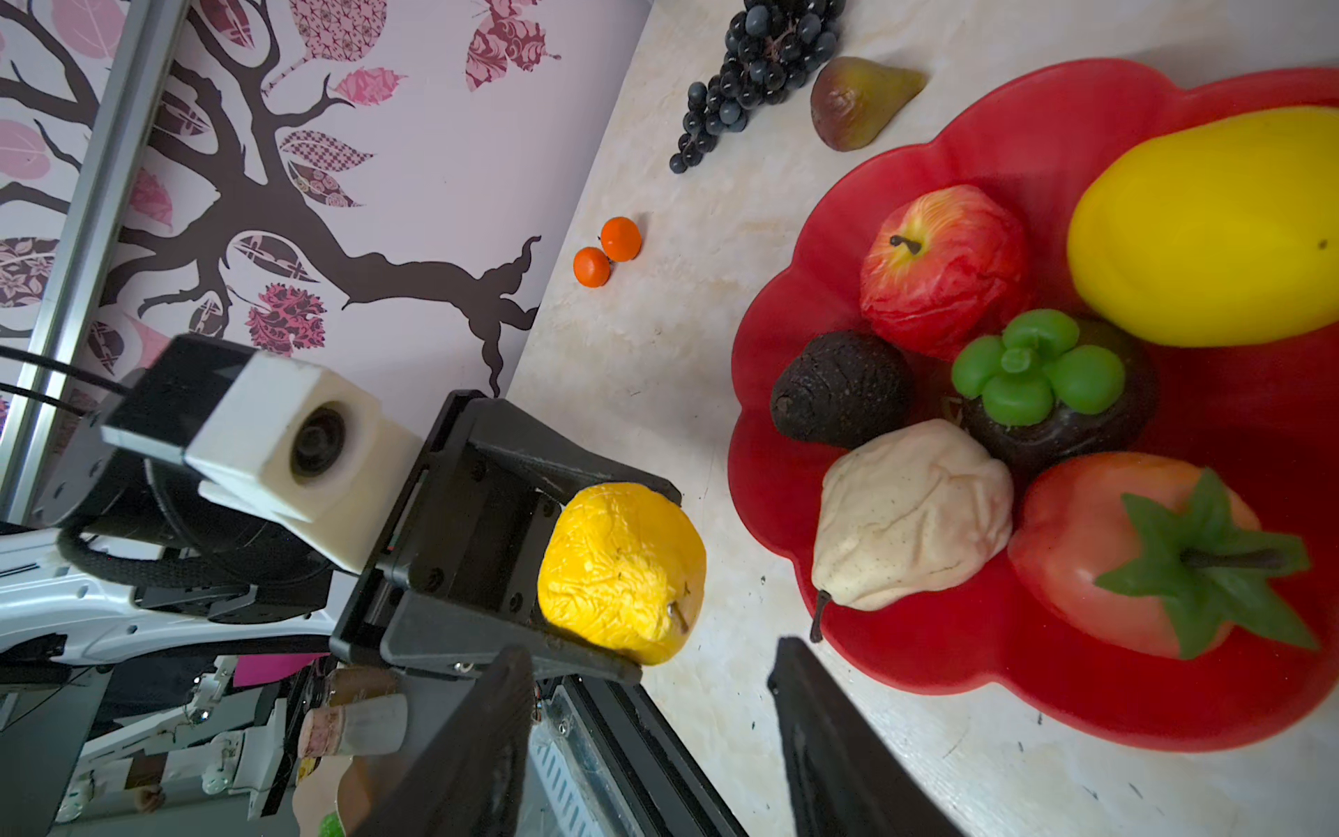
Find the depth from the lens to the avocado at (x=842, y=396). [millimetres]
~222 millimetres
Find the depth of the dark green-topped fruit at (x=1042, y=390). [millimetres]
~170 millimetres
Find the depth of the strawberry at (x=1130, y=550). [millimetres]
~138 millimetres
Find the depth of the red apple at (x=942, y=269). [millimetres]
~199 millimetres
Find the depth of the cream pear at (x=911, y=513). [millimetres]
~186 millimetres
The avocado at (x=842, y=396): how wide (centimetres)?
~7 centimetres
